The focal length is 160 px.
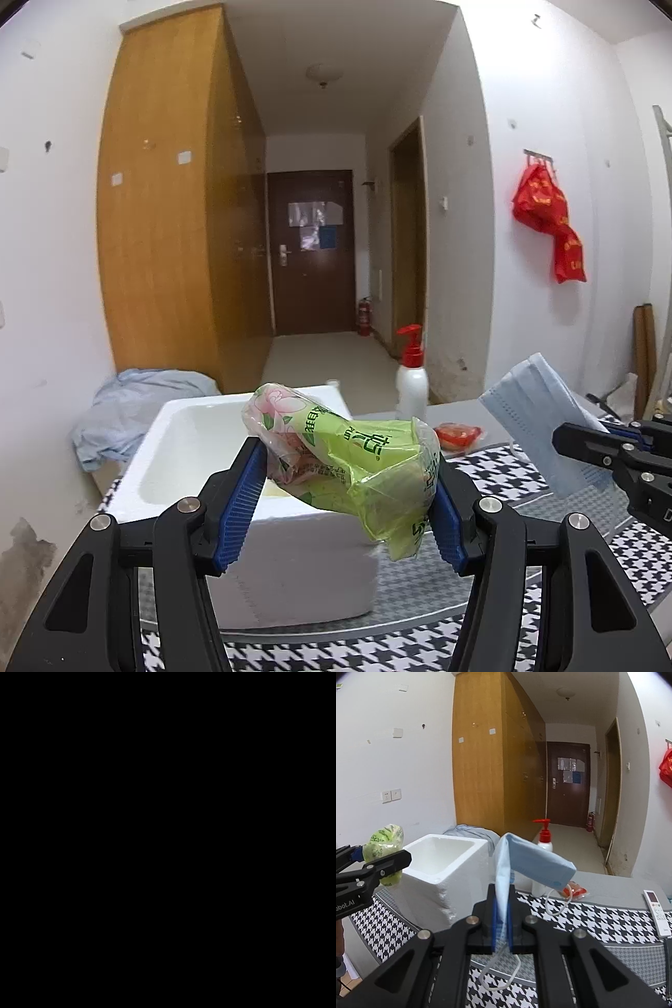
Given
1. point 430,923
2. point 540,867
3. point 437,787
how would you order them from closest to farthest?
point 540,867 < point 430,923 < point 437,787

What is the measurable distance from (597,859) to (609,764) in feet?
5.14

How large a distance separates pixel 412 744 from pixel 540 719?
2738 mm

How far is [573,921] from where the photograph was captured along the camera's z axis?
300mm

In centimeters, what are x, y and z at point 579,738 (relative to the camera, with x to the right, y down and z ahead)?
(175.4, -237.7, 282.9)

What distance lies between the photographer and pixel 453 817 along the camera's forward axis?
5.562ft

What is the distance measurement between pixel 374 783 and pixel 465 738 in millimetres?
988

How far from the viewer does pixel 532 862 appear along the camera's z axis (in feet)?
0.46

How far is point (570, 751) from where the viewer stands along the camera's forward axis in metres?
3.03

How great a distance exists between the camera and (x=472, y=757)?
4.583 ft

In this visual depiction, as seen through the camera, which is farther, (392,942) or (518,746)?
(518,746)

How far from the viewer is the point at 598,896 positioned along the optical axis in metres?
0.37

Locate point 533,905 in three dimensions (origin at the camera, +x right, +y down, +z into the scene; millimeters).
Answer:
(74, 161, 364)

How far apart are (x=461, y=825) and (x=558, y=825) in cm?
266.3

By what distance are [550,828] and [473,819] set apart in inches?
90.30

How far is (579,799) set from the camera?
3352 mm

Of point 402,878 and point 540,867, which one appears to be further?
point 402,878

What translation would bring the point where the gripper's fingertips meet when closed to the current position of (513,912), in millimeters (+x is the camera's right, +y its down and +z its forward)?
(7, -3, -47)

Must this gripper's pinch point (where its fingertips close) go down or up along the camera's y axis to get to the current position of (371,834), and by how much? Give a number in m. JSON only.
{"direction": "up", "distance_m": 0.094}

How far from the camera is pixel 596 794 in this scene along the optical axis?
10.241 feet

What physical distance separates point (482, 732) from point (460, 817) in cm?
94.3

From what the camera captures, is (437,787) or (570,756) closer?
(437,787)

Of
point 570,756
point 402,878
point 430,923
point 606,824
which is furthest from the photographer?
point 570,756

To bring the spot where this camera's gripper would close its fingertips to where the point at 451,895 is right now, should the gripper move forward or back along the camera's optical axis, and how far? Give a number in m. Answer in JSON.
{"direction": "forward", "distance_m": 0.095}

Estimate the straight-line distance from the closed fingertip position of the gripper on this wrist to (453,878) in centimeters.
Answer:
12.4

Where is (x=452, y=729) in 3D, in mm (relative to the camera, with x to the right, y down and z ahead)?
(-554, -1217, 1354)

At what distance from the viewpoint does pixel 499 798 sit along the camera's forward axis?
144.7cm
